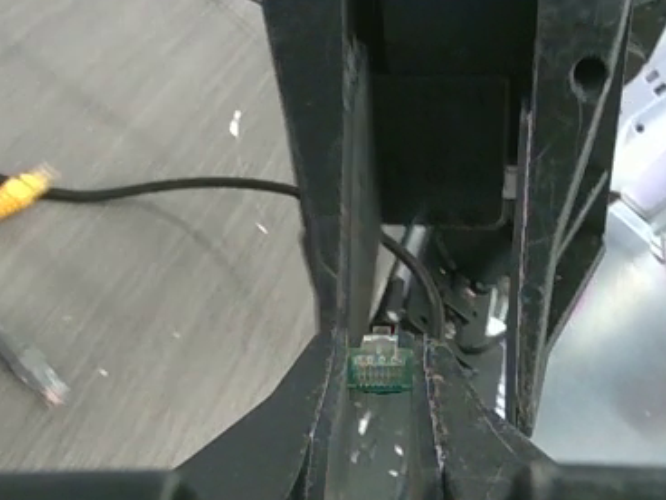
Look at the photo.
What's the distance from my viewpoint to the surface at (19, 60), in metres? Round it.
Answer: 0.48 m from the camera.
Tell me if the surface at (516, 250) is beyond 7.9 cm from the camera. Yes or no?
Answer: yes
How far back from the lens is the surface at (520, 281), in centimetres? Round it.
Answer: I'd say 17 cm.
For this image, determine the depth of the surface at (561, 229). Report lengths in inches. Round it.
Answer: 7 in, roughly.
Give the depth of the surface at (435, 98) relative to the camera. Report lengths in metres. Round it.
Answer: Its depth is about 0.21 m.
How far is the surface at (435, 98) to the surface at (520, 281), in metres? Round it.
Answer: Approximately 0.06 m.
